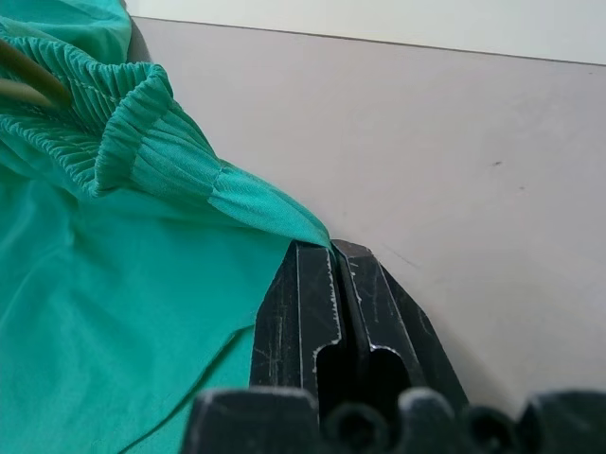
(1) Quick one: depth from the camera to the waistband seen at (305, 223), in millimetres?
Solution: Maybe 84 millimetres.
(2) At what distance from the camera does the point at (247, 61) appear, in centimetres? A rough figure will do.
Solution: 27 centimetres or so.
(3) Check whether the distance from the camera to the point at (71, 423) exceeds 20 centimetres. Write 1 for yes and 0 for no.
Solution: 0
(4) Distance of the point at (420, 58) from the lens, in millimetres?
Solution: Somewhere near 221 millimetres.
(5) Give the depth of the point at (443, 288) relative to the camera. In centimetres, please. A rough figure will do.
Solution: Maybe 14 centimetres.
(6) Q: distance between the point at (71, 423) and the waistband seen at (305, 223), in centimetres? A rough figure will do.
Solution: About 12 centimetres, straight-line.
